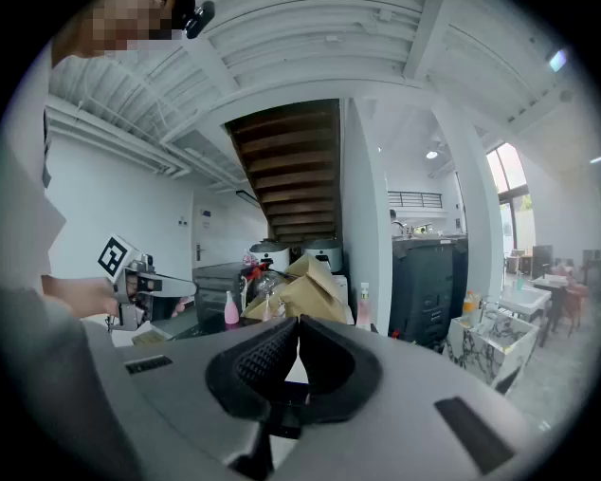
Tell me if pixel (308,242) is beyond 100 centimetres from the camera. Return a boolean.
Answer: True
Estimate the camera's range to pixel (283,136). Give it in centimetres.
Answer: 155.7
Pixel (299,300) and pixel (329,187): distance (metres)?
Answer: 1.828
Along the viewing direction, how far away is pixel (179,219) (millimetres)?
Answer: 2017
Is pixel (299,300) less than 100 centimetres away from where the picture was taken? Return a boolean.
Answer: True
